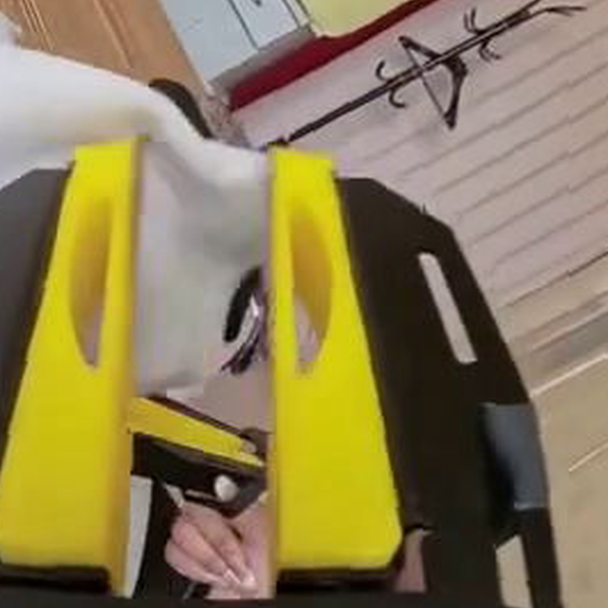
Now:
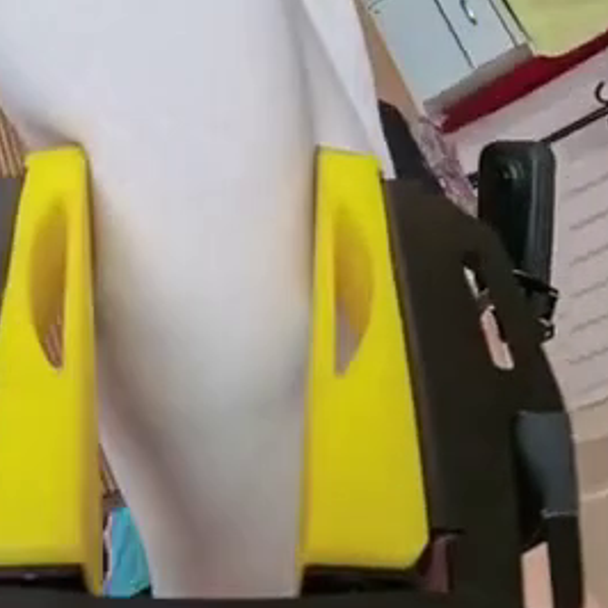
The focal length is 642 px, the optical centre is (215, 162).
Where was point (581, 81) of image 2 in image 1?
[362, 60]
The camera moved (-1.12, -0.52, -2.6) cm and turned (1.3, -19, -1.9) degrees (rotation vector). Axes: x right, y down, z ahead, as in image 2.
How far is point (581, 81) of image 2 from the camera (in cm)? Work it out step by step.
In image 1: (362, 60)
Lens distortion: too large to triangulate
Depth by eye: about 259.4 cm
